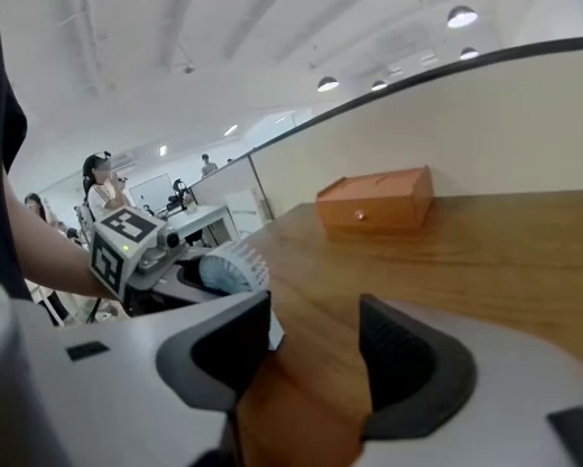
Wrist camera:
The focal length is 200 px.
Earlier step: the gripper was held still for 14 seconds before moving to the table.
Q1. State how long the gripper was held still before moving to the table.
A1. The gripper was held still for 14 seconds.

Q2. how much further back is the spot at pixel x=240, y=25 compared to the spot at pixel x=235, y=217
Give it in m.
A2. 1.097 m

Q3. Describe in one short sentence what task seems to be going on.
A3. Someone seems to be using hand-held grippers to handle a white ridged object at a wooden table.

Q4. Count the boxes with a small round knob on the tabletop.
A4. There is one box with a small round knob.

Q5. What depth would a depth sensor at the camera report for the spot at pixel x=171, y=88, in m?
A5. 2.776 m

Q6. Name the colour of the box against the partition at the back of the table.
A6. Orange-brown

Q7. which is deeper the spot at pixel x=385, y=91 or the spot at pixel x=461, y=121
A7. The spot at pixel x=385, y=91

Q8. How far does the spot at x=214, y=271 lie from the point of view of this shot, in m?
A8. 0.198 m

